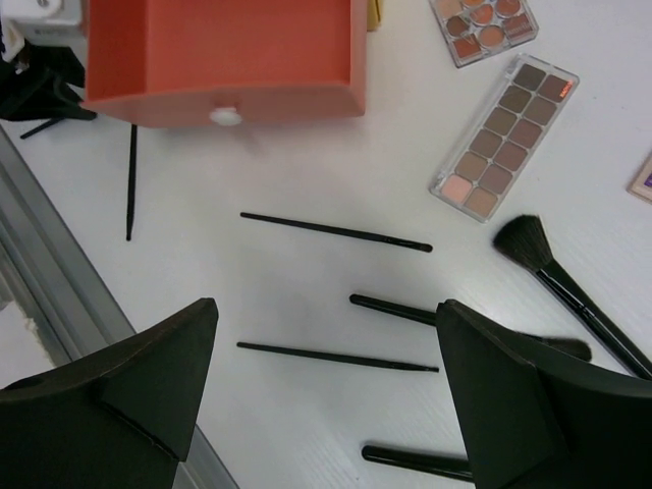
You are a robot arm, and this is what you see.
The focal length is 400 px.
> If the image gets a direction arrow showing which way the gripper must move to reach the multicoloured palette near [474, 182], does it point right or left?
Right.
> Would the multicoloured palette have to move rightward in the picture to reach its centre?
No.
